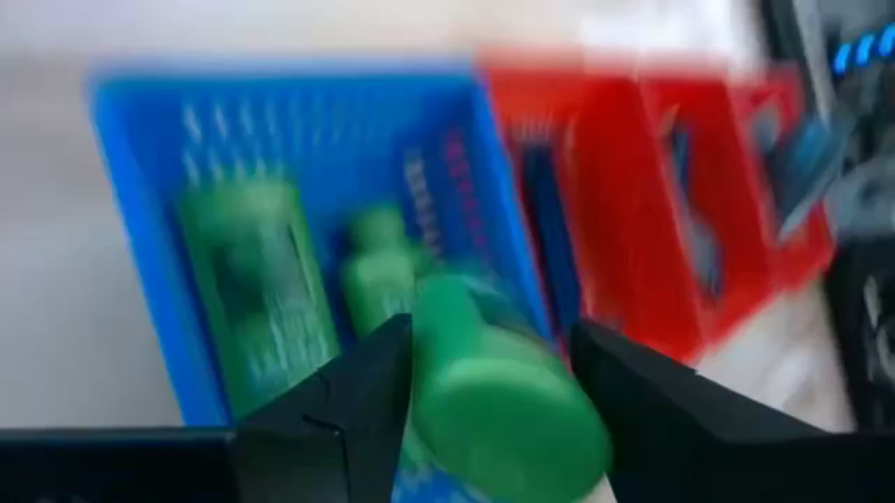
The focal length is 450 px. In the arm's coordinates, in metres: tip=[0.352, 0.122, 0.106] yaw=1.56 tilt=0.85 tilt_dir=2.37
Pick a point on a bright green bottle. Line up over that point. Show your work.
Bright green bottle: pixel (481, 370)
Spot straight below the gripper: (329, 346)
Gap right in the picture ≈ -0.024 m (measured parallel to the ground, though from here the point appears right of the landing spot)
Gap up in the picture ≈ -0.007 m
Picture right, in the arm's axes = (cos(yaw), sin(yaw)) = (cos(1.56), sin(1.56)) = (0.011, 1.000)
Picture up, in the arm's axes = (-sin(yaw), cos(yaw)) = (-1.000, 0.011)
Move = gap right × picture right + gap up × picture up = -0.024 × (0.011, 1.000) + (-0.007) × (-1.000, 0.011) = (0.007, -0.024) m
Target = tip + move = (0.352, 0.122) + (0.007, -0.024) = (0.359, 0.098) m
Distance to move = √(0.007² + (-0.024)²) = 0.025 m
Already lined up (within 0.02 m)? 0.025 ≥ 0.02, so no
